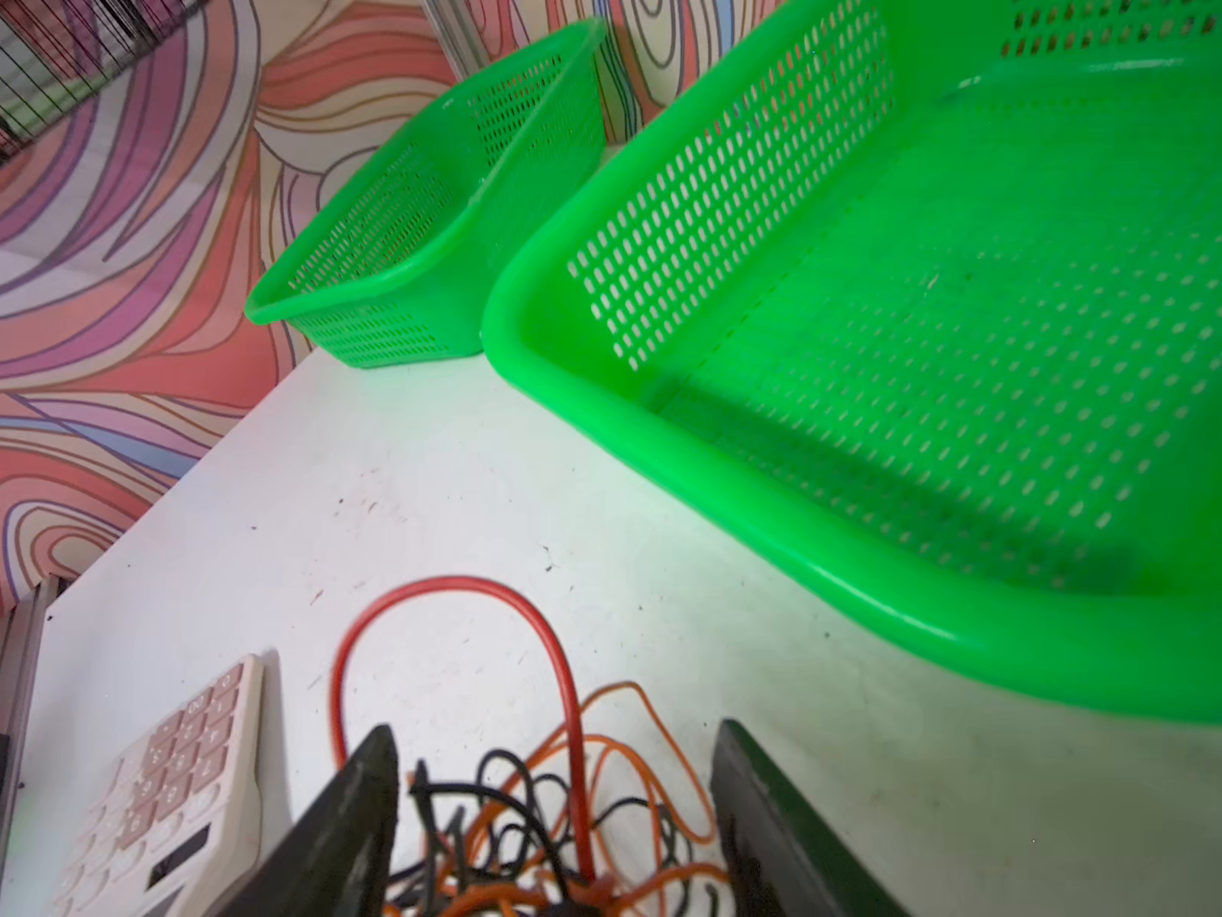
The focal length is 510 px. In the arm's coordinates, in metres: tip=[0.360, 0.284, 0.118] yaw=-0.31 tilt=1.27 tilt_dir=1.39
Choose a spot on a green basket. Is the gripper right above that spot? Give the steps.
Green basket: pixel (379, 281)
Where the gripper would land: (688, 859)
Error right in the image ~ -0.125 m
Error up in the image ~ 0.275 m
Image right, in the arm's axes = (cos(yaw), sin(yaw)) = (cos(-0.31), sin(-0.31)) = (0.952, -0.305)
Image up, in the arm's axes = (-sin(yaw), cos(yaw)) = (0.305, 0.952)
Move = error right * image right + error up * image up = -0.125 * (0.952, -0.305) + 0.275 * (0.305, 0.952) = (-0.035, 0.300) m
New position = tip + move = (0.360, 0.284) + (-0.035, 0.300) = (0.325, 0.584) m
Distance to move = sqrt((-0.035)**2 + 0.300**2) = 0.302 m
Lined up (within 0.02 m)? 0.302 >= 0.02, so no
